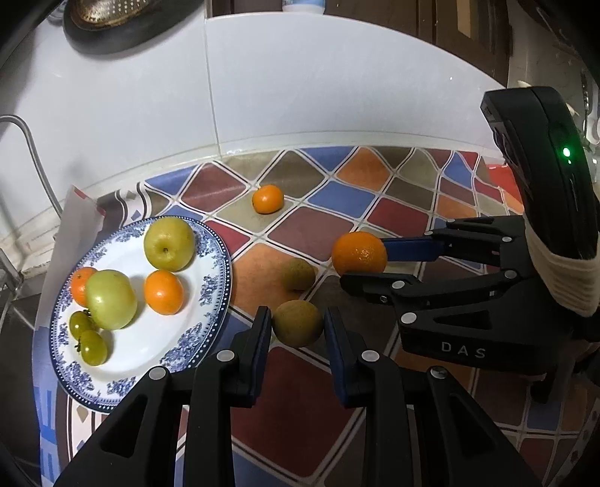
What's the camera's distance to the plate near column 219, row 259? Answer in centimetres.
Approx. 19 centimetres
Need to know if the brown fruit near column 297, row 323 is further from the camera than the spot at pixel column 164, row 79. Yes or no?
No
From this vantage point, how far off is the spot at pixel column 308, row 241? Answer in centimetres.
Approx. 22 centimetres
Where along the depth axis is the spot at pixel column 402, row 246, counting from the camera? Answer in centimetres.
Approx. 16 centimetres
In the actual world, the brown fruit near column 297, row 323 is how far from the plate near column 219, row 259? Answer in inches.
Approx. 4 inches
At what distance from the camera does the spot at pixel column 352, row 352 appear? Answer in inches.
Approx. 3 inches
